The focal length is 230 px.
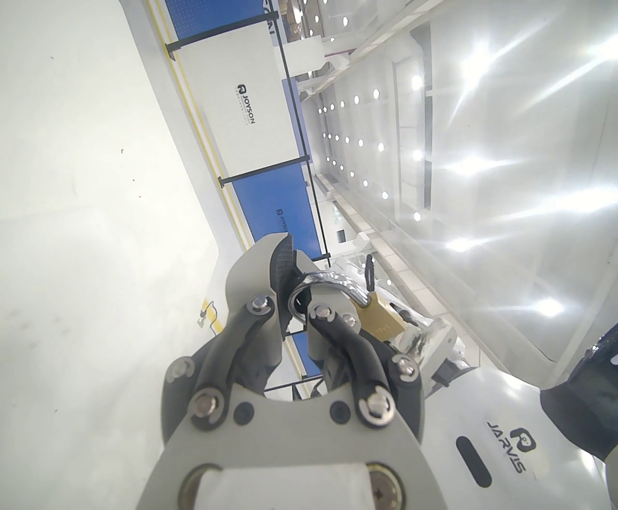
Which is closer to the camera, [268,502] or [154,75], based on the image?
[268,502]

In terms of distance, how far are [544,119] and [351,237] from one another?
4.907 m

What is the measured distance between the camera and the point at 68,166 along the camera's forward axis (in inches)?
9.60

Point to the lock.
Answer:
(383, 324)

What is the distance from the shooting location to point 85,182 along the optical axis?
26.5cm

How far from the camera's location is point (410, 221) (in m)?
6.141

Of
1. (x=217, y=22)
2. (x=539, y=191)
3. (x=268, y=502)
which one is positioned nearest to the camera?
(x=268, y=502)

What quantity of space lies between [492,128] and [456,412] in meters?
4.839

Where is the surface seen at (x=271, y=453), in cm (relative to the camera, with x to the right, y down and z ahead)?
(-0.7, 4.7, 5.3)

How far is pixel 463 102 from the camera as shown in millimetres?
3811

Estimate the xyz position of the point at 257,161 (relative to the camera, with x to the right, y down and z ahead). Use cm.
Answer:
(-55.2, -119.5, 292.7)

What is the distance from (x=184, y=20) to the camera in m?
2.134

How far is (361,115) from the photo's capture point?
661.1cm

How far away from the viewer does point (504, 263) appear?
4101 mm

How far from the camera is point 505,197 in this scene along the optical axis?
3711mm

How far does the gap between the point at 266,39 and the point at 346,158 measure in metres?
5.864

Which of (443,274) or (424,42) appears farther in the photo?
(443,274)

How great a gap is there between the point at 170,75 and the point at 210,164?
983 millimetres
